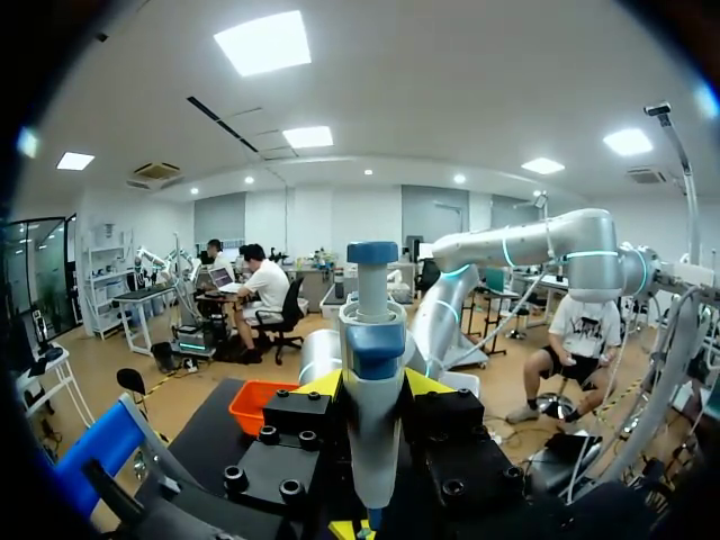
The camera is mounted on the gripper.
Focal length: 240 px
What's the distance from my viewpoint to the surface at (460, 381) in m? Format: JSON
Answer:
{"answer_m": 1.57}
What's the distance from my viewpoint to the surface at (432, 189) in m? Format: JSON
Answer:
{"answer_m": 5.22}
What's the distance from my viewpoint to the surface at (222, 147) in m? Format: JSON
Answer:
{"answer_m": 2.43}
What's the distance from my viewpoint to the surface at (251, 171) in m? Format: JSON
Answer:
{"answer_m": 3.48}
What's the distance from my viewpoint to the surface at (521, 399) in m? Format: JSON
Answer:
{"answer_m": 1.55}
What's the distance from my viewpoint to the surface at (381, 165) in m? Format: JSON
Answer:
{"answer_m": 3.77}
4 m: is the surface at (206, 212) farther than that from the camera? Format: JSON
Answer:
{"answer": true}
